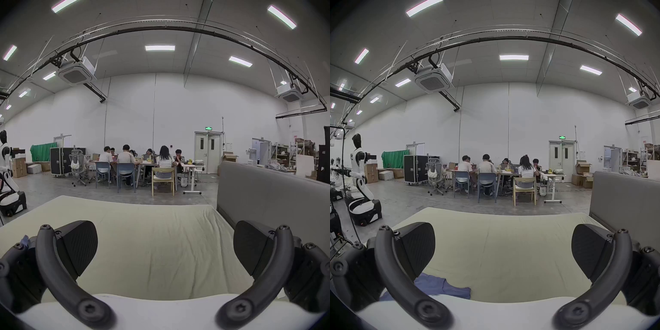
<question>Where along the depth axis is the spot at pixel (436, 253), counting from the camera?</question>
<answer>62 cm</answer>
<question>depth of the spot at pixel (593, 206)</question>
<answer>101 cm</answer>
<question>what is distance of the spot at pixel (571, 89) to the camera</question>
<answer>537 cm</answer>
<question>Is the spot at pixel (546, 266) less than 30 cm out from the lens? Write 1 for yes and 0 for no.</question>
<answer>0</answer>
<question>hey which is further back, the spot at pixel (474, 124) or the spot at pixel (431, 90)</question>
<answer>the spot at pixel (474, 124)</answer>
